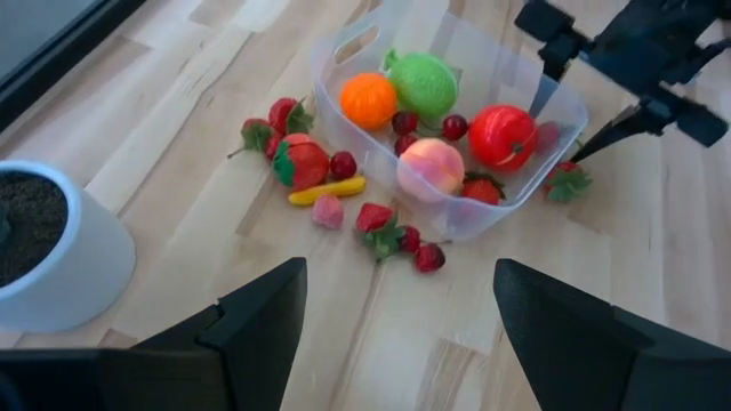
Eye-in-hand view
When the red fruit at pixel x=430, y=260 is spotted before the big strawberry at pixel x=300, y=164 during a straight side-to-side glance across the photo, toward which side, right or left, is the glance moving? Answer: left
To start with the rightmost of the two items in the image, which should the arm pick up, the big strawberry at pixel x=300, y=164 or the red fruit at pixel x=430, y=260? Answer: the red fruit
